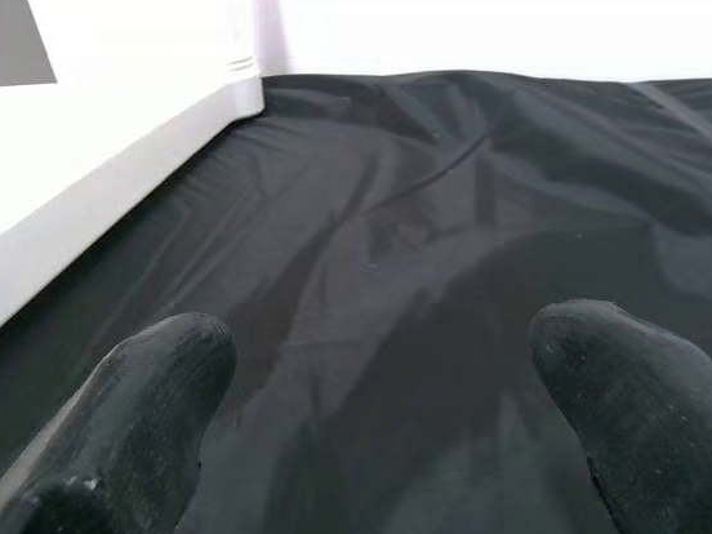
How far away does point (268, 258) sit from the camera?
0.28m

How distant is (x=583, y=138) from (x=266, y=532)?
348 millimetres

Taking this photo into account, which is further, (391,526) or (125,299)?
(125,299)

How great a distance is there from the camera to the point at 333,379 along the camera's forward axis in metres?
0.20

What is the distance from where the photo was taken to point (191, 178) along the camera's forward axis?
1.251 ft

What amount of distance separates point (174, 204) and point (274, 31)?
0.818ft

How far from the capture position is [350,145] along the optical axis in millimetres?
404

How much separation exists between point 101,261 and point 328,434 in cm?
17.7

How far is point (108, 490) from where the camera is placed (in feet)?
0.19

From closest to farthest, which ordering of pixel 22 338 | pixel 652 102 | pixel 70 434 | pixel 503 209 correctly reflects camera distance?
1. pixel 70 434
2. pixel 22 338
3. pixel 503 209
4. pixel 652 102

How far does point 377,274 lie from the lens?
0.26 m

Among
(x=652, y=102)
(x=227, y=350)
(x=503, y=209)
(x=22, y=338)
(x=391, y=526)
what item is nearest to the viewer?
(x=227, y=350)

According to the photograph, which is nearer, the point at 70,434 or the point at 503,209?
the point at 70,434

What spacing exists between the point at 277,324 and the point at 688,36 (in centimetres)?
41.8

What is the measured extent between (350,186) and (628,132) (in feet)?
0.73

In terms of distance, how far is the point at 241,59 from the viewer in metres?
0.51

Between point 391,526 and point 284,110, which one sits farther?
point 284,110

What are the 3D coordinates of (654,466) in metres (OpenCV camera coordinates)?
(0.039, 0.026, 0.068)

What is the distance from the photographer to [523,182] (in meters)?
0.34

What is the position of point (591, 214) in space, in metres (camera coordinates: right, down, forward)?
(0.134, -0.030, 0.301)

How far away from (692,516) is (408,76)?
1.577 feet

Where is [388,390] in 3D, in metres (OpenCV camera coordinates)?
(0.012, 0.046, 0.193)

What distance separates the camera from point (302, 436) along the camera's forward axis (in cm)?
17.7
